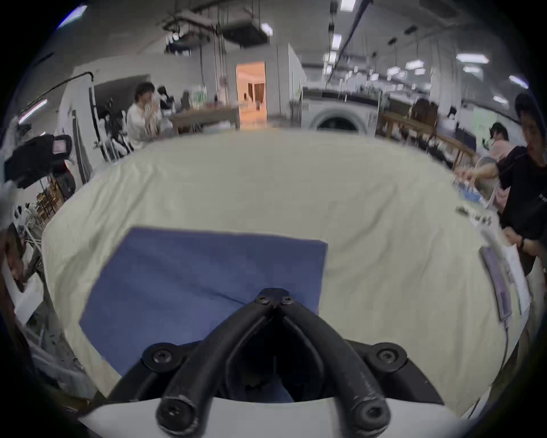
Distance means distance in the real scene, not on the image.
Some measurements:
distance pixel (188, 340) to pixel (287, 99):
6421 mm
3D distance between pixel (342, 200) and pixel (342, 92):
1125 mm
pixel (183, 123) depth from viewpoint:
1116 mm
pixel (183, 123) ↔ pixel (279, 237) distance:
1494 mm
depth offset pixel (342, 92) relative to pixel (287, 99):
-3914 mm
